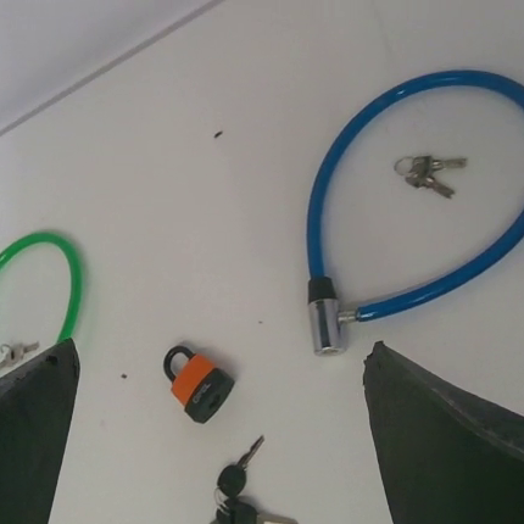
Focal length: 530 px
the key near x=234, y=474 camera range (inches) = 16.3
forward end effector travel left to the lock (inches) = 5.2
side offset from the jaws to the lock (inches; use signs: + is right) = -0.7
lateral correction for the key near x=234, y=474 (inches; positive means right) = 0.3
